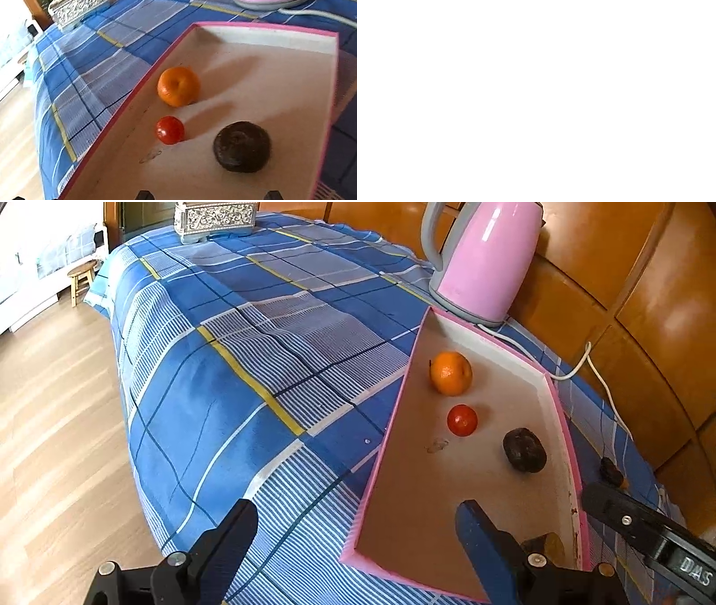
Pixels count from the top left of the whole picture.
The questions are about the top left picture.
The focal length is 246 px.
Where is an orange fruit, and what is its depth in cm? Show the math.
Location: (179, 85)
Edges: (156, 91), (199, 82)
Size in the image = √((199 - 156)² + (91 - 82)²) = 44 px
Real size ≈ 4.3 cm
Depth = focal length × real size / size in the image = 246 × 4.3 / 44 = 24.0 cm
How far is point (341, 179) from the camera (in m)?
0.169
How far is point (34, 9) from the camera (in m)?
1.774
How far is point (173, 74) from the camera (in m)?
0.232
